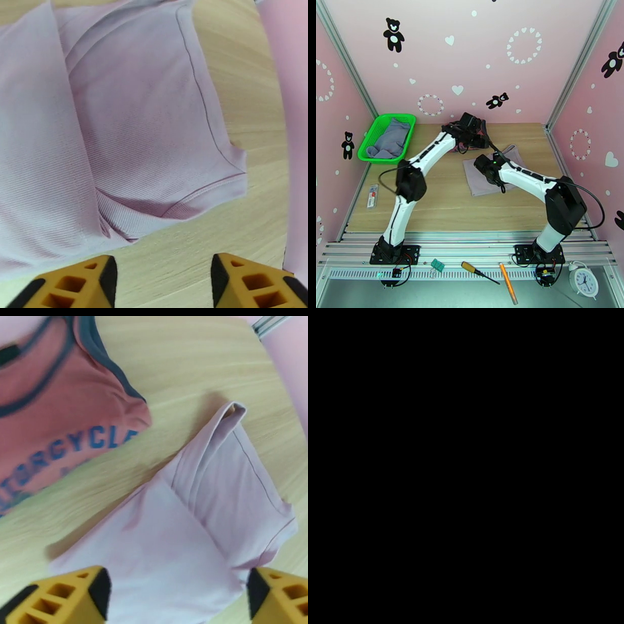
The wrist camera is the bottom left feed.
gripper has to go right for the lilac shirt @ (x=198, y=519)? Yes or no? Yes
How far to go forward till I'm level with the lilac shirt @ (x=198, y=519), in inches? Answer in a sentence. The axial distance from the jaws to the lilac shirt @ (x=198, y=519) is 6.6 inches.
